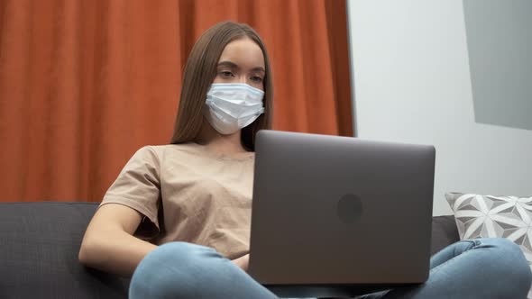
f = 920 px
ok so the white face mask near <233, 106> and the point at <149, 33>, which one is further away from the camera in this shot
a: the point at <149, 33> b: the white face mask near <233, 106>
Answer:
a
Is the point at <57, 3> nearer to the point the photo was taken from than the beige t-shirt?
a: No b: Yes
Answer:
a
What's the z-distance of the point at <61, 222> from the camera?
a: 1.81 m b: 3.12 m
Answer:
a
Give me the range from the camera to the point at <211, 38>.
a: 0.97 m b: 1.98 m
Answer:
b
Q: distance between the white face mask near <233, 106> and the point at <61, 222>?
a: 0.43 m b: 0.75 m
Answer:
a
